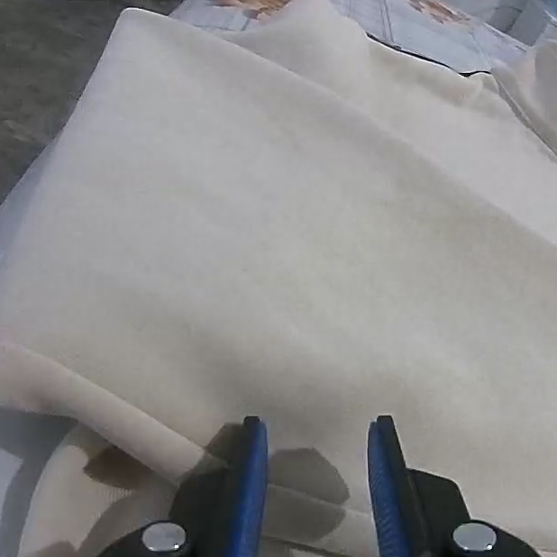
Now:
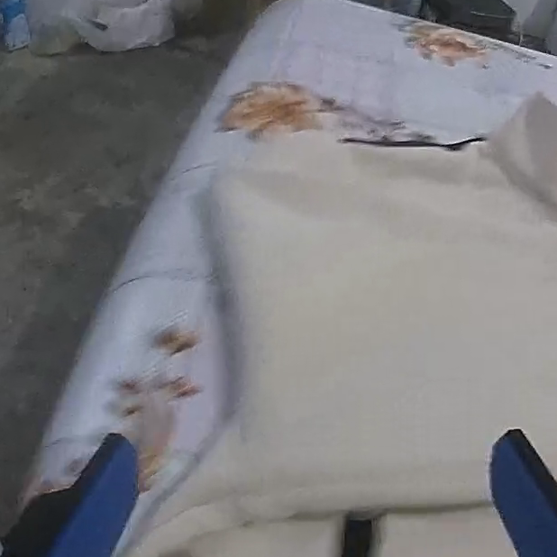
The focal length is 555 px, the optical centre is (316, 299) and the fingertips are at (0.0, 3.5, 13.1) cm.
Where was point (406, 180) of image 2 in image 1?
[412, 88]
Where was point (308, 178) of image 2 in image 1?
[317, 55]
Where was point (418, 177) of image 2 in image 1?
[424, 88]
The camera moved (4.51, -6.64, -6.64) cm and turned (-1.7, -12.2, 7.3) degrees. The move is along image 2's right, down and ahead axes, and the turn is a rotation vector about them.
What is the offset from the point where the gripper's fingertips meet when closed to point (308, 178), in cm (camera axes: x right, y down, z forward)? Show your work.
Same point in image 1: (317, 55)
Lens distortion: too large to triangulate
Estimated depth ≈ 30.6 cm
Right of the camera = (x - centre x) · depth / focal length = (308 - 316) · 30.6 / 555 = -0.4 cm
Down from the camera = (y - centre y) · depth / focal length = (178 - 299) · 30.6 / 555 = -6.7 cm
Offset = (right, down, depth) - fingertips = (-0.4, -6.7, 30.6) - (0.0, 3.5, 13.1) = (-0.4, -10.2, 17.5) cm
Would the fingertips close on that exact spot? no
